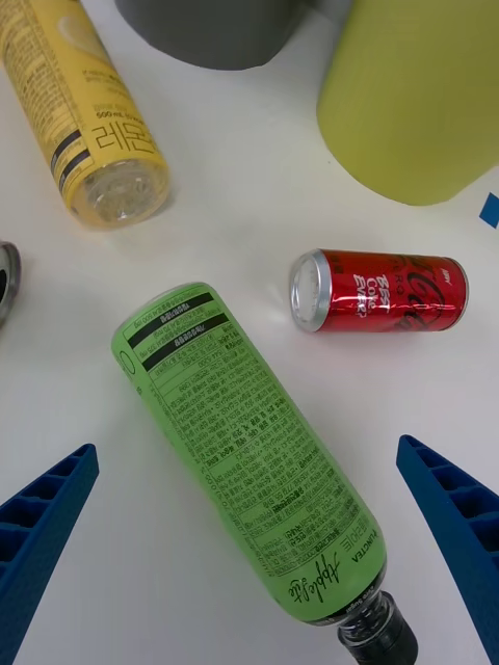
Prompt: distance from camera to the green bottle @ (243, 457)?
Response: 17.8 cm

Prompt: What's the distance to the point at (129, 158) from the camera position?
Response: 21.3 cm

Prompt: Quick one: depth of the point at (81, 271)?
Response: 25.1 cm

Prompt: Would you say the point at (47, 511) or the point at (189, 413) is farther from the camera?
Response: the point at (189, 413)

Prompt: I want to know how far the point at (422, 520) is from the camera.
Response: 25.4 cm

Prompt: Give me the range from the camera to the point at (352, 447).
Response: 25.8 cm

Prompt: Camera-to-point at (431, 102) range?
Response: 25.6 cm

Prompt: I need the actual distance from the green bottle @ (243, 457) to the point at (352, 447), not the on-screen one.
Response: 10.7 cm

